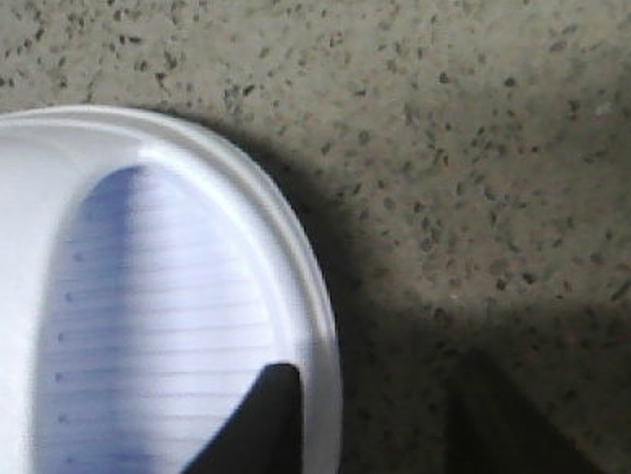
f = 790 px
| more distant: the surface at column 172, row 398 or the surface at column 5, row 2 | The surface at column 5, row 2. |
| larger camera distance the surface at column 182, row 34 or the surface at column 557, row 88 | The surface at column 182, row 34. |
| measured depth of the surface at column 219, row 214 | 15.5 cm. |
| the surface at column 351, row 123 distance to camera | 17.2 cm. |
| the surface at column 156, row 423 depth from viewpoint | 15.6 cm. |
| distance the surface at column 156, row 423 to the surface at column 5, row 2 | 12.0 cm. |
